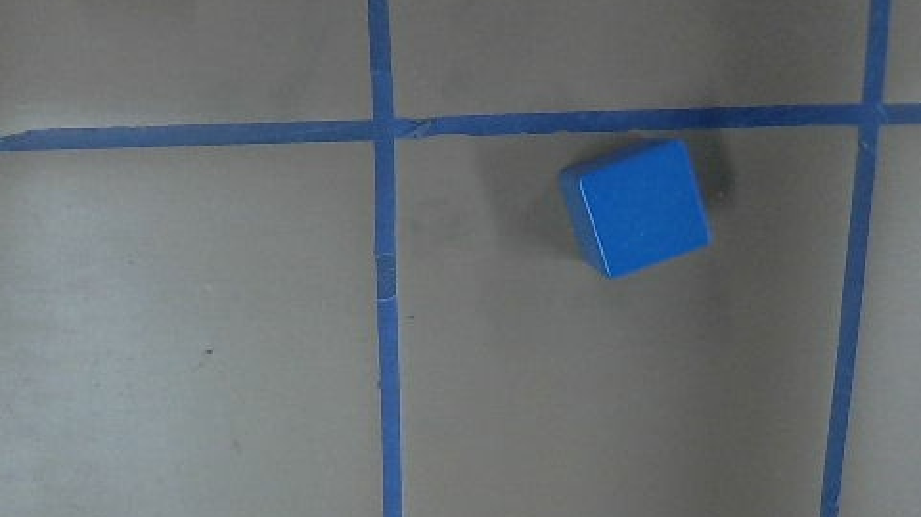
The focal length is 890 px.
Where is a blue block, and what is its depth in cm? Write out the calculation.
Location: (632, 200)
Opposite edges: (618, 151), (654, 262)
Span in pixels = sqrt((654 - 618)**2 + (262 - 151)**2) = 117 px
Real span ~ 5.3 cm
Distance from the camera = focal length * real span / span in pixels = 890 * 5.3 / 117 = 40.3 cm
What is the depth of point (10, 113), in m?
0.433
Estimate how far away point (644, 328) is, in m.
0.461
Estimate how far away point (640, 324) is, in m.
0.460
